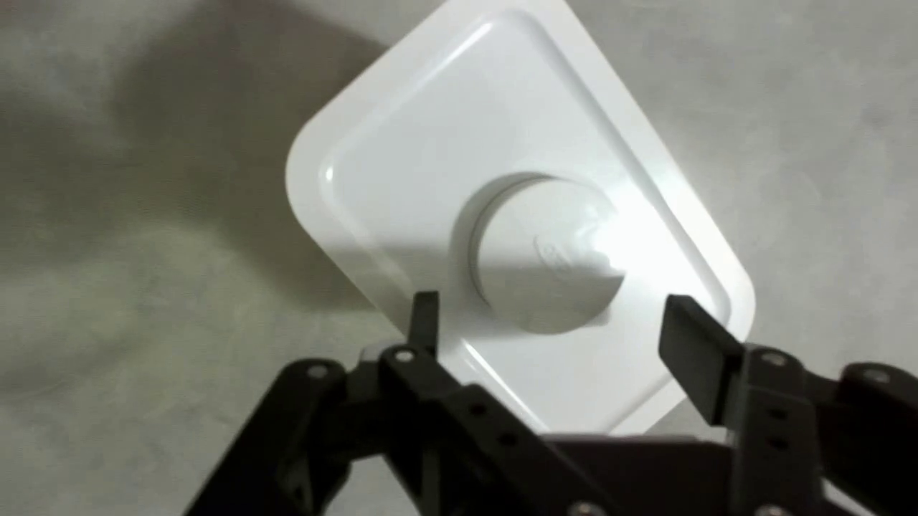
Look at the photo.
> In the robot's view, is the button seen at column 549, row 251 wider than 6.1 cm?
no
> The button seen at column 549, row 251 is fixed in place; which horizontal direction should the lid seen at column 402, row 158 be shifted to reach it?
right
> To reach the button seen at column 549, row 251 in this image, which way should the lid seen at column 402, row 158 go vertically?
down
